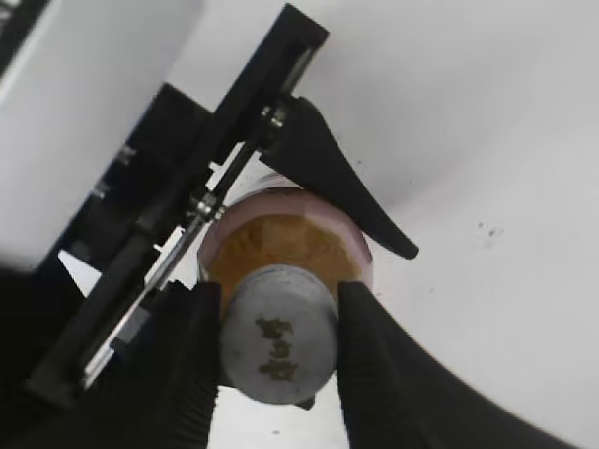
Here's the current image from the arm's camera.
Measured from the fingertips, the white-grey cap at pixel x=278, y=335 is 0.5 in away.
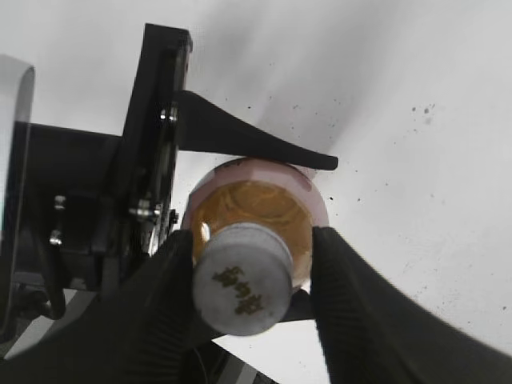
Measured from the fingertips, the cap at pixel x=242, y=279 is 0.7 in away.
